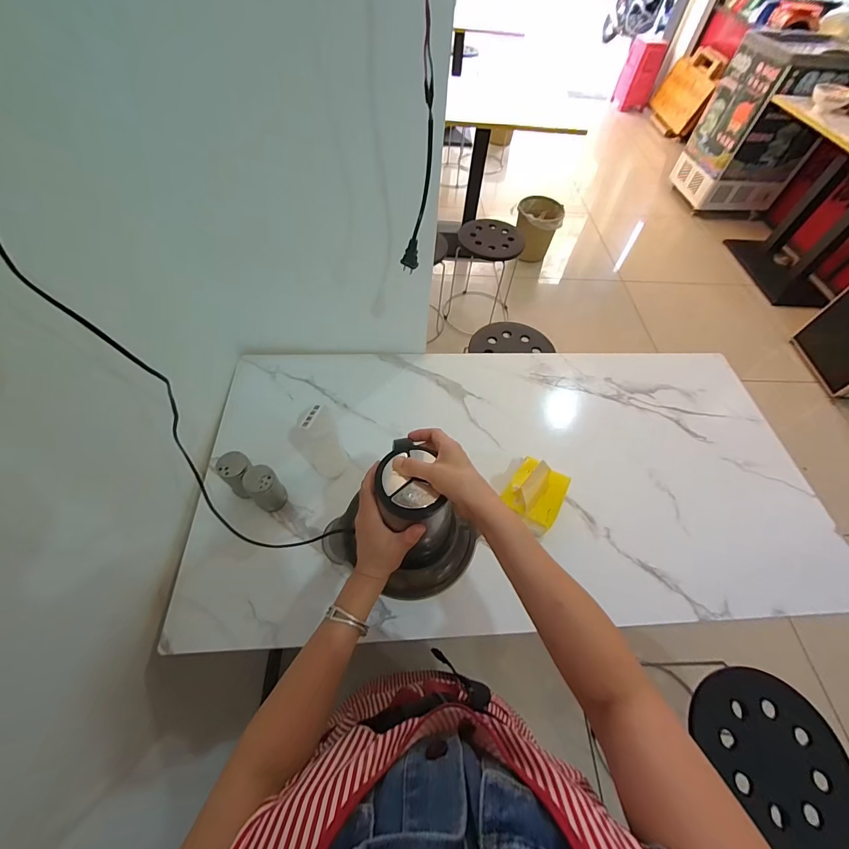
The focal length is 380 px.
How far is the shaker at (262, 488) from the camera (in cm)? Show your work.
Endpoints: (250, 465), (279, 510)
Physical span ≈ 9.3 cm
Apparent span = √((279 - 250)² + (510 - 465)²) = 54 px
Depth = focal length × physical span / apparent span = 380 × 9.3 / 54 = 65.4 cm
